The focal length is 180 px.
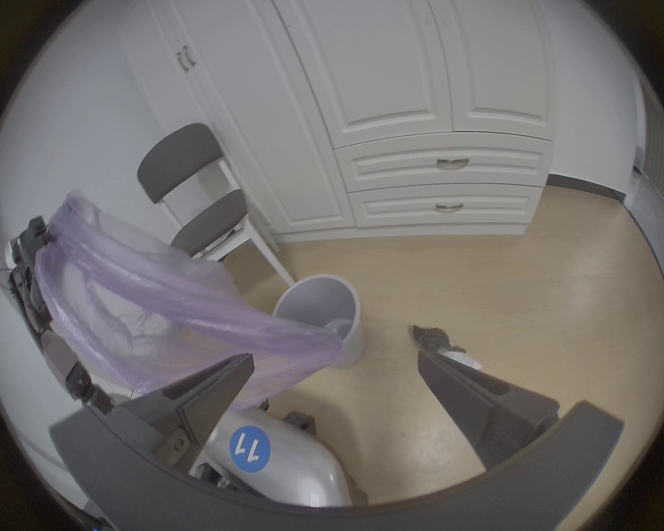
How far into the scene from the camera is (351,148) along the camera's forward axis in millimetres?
545

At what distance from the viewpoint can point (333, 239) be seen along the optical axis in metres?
0.95

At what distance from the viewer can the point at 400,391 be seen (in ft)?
1.41

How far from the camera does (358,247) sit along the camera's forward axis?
2.810 ft

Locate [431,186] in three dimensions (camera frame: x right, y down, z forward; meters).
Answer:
(0.360, -0.292, 0.572)

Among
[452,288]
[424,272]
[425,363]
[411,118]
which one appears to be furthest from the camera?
[424,272]

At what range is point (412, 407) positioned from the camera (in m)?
0.39

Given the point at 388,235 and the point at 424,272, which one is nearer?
the point at 424,272

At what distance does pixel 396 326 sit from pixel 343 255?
1.360 feet

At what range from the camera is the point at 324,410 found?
454mm

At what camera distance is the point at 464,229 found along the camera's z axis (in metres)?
0.67

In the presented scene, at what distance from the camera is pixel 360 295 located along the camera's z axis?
2.247ft

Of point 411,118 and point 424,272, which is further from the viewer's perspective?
point 424,272

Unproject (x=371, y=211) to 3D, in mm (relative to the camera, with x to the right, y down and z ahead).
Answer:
(166, -235, 738)

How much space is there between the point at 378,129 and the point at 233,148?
0.59 meters

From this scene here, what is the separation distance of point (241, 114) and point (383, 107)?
0.51 m

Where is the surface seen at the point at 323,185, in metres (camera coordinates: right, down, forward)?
(-0.037, -0.329, 0.694)

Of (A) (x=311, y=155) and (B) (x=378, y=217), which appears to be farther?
(B) (x=378, y=217)

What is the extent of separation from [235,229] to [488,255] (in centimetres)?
94.4

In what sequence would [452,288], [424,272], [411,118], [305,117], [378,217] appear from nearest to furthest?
[411,118]
[305,117]
[452,288]
[424,272]
[378,217]

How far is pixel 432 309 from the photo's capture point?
55.3 cm

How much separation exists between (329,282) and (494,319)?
552 millimetres

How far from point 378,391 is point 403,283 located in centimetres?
38.9
